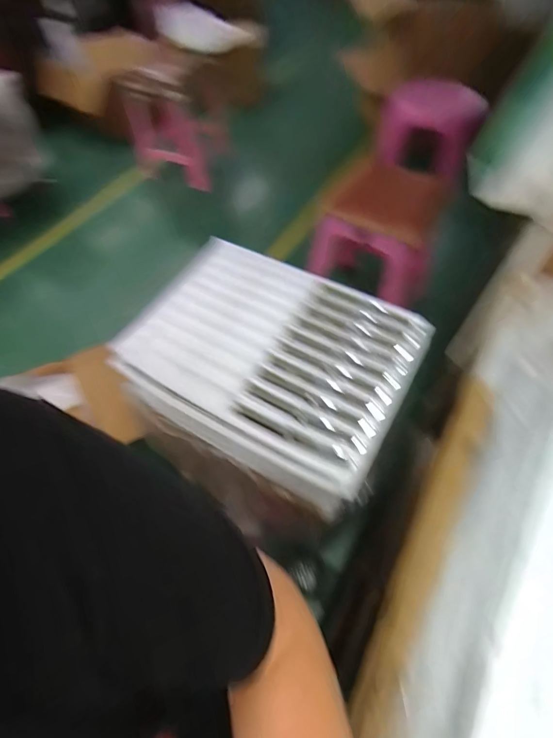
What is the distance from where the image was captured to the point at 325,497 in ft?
1.939

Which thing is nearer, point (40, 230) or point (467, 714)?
point (467, 714)

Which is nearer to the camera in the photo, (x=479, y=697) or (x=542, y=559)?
(x=479, y=697)

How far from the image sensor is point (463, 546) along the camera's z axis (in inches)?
14.49

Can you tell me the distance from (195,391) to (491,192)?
519mm

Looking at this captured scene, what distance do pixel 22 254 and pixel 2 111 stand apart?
653mm

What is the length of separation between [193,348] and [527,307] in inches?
21.48

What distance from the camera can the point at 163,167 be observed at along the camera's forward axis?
2.330m

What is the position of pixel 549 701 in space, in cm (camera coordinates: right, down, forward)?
(21.0, 25.6, 28.3)

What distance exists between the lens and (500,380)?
1.571 feet

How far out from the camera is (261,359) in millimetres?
583

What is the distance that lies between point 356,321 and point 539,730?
494 mm

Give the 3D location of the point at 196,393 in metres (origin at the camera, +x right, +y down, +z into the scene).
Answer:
(-0.120, 0.036, 0.551)

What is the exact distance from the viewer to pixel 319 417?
514 millimetres

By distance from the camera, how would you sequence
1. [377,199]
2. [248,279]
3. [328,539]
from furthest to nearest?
[377,199]
[328,539]
[248,279]

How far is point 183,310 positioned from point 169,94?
1789 mm

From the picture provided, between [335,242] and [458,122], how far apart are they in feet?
3.644

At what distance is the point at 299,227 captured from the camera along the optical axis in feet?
5.287

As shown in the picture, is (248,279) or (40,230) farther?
(40,230)

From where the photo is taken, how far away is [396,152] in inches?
66.39

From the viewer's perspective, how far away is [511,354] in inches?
19.46

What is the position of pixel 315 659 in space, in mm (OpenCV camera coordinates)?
(26, 194, 245)

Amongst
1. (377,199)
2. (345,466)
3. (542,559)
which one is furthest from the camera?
(377,199)
